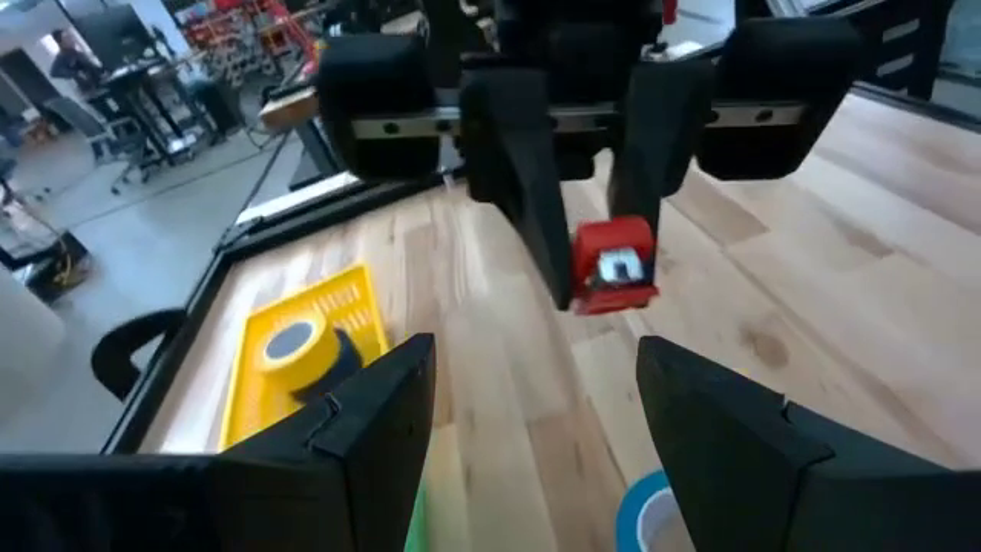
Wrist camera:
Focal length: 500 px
the small red stapler at (616,269) lateral offset from the gripper axis	Right by 22 mm.
fingers to the small red stapler at (616,269) forward along the tool axis	27 mm.
up/down move to align with the small red stapler at (616,269) (tool frame)	Up by 14 mm.
